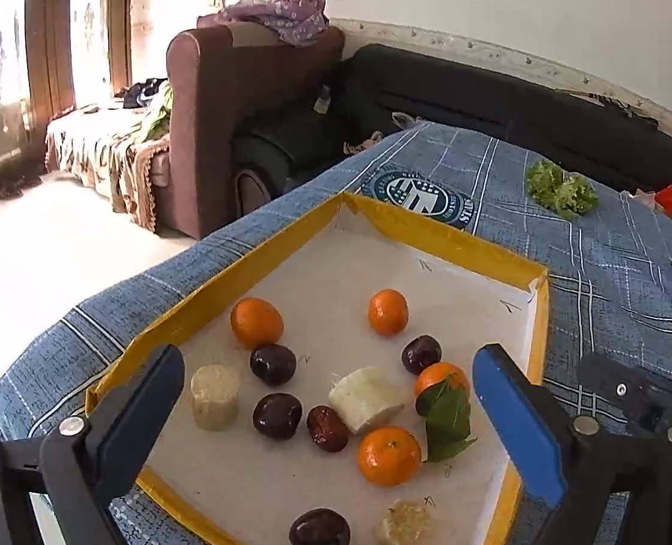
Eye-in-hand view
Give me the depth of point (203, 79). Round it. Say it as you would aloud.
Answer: One hundred ten centimetres
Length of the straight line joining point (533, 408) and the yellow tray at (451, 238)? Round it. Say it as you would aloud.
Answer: Twenty-nine centimetres
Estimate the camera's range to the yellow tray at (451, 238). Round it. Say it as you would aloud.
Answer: Thirty-five centimetres
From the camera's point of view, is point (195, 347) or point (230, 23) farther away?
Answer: Point (230, 23)
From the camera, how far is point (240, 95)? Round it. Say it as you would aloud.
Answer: One hundred twenty-eight centimetres
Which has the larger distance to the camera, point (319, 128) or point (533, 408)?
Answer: Point (319, 128)
